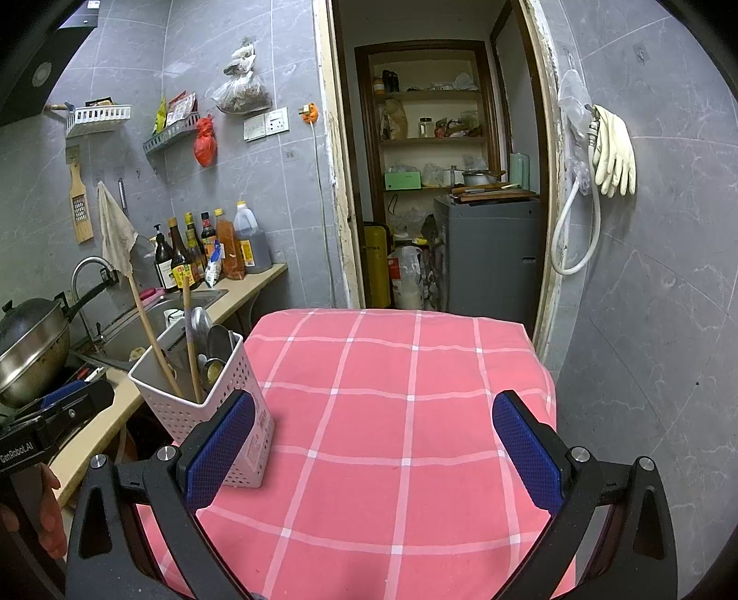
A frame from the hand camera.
For this image, determine the depth of the spot at pixel x=145, y=318. Reply in plain English.
Answer: Somewhere near 20.8 cm.
What's the camera depth reading for the spot at pixel x=189, y=186? Reply in plain English.
Answer: Approximately 87.5 cm.
How far from the spot at pixel x=511, y=106 is the spot at pixel x=145, y=318? Reply in plain English.
Answer: approx 190.9 cm
am i right that the spot at pixel x=511, y=106 is further from camera than the spot at pixel x=274, y=394
Return a boolean.
Answer: True
How far away does the spot at pixel x=229, y=443 sit from the point where this was shot? Reply in plain English.
Answer: I'd estimate 8.3 cm.
camera to the spot at pixel x=532, y=279 distance pls
Reply in plain English.
Answer: About 117.0 cm from the camera.
At what distance from the camera does the spot at pixel x=405, y=313 appear? Reply in plain English.
Answer: The depth is 54.2 cm.
